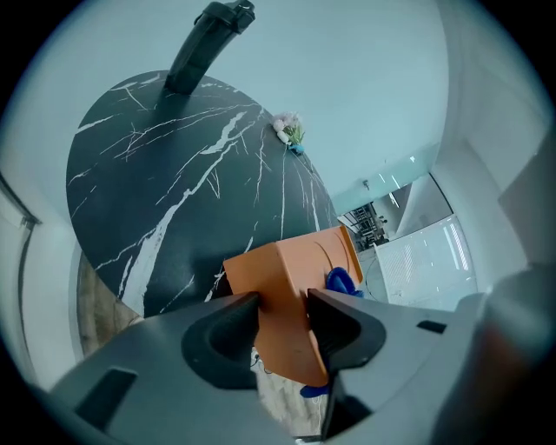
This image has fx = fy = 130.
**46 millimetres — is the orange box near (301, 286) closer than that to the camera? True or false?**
false

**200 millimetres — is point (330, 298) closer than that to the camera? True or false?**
true

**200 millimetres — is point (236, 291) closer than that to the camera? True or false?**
true

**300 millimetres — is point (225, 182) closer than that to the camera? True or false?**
true

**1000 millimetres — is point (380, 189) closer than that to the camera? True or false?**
false

